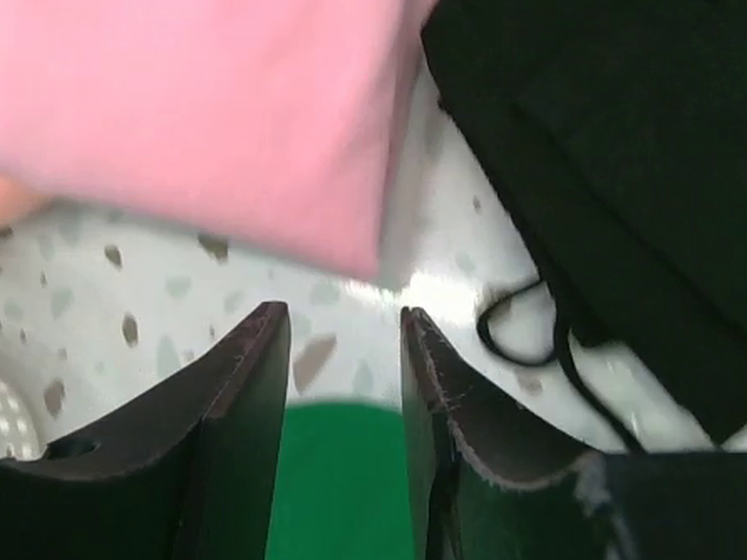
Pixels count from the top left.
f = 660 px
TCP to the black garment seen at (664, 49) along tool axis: 0.10 m
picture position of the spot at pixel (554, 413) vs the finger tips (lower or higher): lower
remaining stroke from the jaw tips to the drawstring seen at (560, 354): 0.04 m
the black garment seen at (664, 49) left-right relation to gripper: right
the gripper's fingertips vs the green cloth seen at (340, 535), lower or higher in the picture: higher
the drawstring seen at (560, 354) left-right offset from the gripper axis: 0.07 m to the right
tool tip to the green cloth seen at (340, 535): 0.15 m
